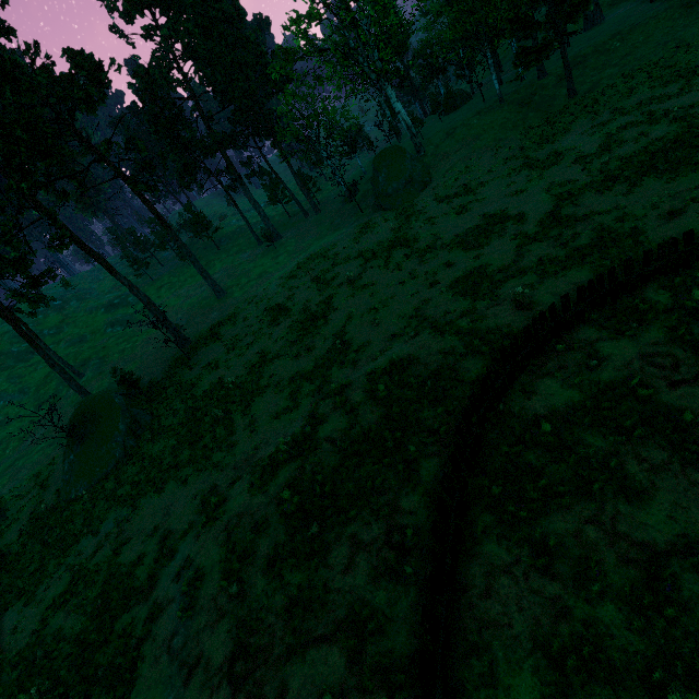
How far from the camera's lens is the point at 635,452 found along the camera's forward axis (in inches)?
321

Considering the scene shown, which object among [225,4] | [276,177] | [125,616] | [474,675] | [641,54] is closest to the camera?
[474,675]

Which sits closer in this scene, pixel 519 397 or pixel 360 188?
pixel 519 397

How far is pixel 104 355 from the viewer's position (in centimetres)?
4625

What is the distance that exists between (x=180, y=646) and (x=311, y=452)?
580 centimetres

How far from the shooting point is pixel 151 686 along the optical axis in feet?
28.6

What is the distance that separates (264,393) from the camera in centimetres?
1978

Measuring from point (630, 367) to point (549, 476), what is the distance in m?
4.42

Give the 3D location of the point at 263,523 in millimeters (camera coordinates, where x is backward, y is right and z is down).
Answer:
(-10039, -2463, 5004)

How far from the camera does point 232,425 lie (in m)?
18.9

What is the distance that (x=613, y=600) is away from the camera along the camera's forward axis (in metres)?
6.24

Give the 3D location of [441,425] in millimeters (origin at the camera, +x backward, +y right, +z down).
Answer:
(-10195, 2692, 2214)

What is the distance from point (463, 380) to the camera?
1108cm

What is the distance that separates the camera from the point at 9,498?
26.7 metres

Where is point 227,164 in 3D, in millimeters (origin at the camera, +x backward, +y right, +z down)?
(-48281, -16823, -25574)

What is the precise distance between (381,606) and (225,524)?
651cm

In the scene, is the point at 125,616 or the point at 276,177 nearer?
the point at 125,616

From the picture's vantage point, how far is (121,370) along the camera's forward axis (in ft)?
92.0

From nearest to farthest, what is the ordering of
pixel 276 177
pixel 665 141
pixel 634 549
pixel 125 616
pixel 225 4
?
pixel 634 549
pixel 125 616
pixel 665 141
pixel 225 4
pixel 276 177

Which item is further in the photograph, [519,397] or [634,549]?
[519,397]

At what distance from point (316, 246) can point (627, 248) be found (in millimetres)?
32978

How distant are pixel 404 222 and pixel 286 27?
70.0 feet

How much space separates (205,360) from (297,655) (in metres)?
25.2
